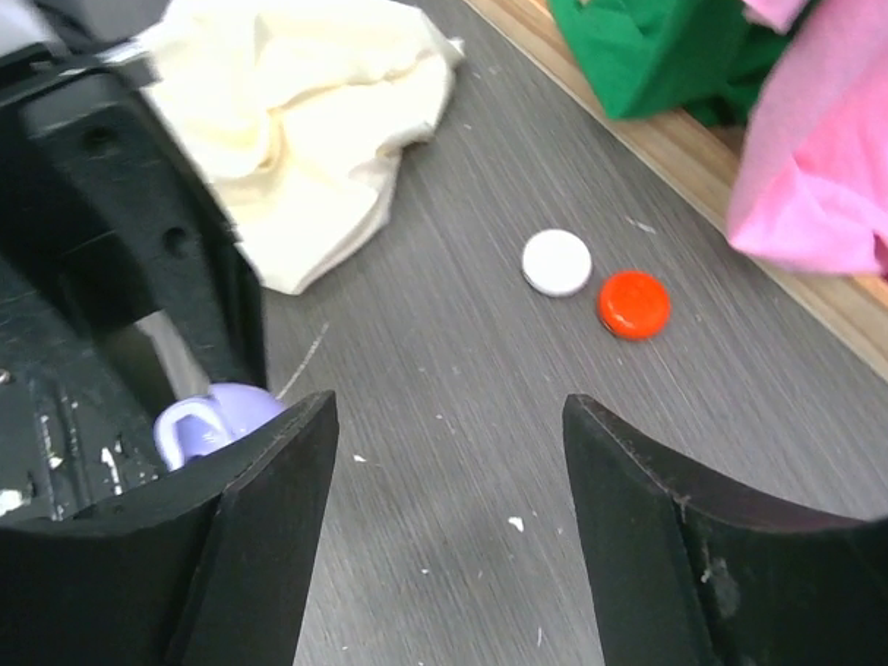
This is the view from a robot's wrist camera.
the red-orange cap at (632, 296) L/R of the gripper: right
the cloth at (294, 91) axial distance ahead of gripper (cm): 28.6
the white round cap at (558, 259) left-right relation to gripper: right
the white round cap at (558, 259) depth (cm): 40.5
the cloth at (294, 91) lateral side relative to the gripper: left
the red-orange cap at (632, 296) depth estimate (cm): 39.5
